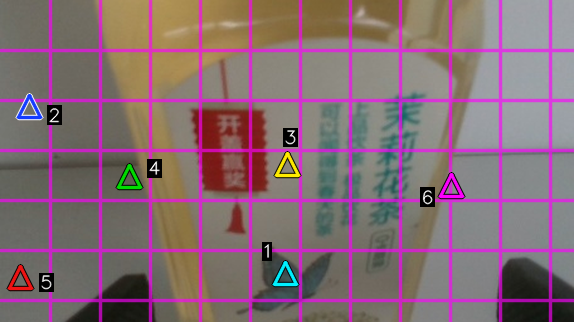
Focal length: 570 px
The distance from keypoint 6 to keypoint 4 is 14.0 centimetres.
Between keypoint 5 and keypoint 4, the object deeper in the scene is keypoint 4.
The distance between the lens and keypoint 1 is 11.6 centimetres.
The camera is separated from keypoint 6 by 24.6 centimetres.
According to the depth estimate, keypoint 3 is 9.6 centimetres from the camera.
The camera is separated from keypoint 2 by 23.3 centimetres.
